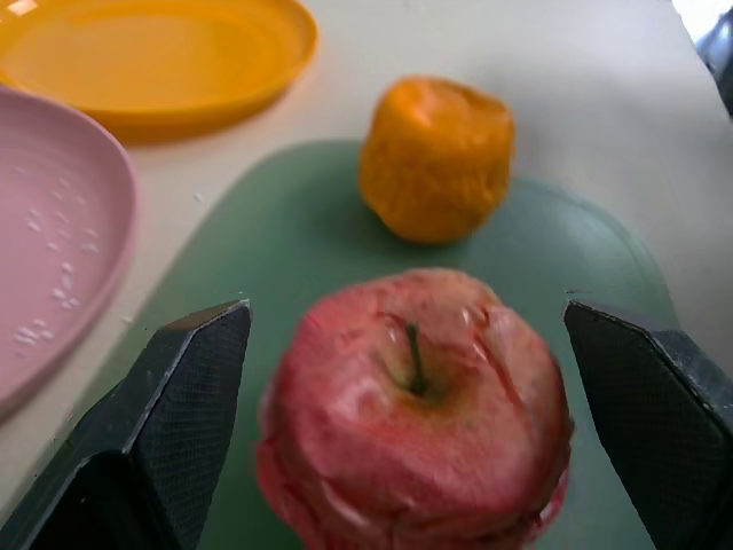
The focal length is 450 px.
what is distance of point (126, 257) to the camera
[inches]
About 6.8 in.
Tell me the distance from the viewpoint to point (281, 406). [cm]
About 8.7 cm.
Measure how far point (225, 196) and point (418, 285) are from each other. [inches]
About 5.6 in.
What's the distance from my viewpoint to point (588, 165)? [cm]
About 26.2 cm.
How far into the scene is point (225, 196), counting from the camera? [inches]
About 8.4 in.
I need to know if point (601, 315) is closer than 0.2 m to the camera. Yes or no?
Yes.
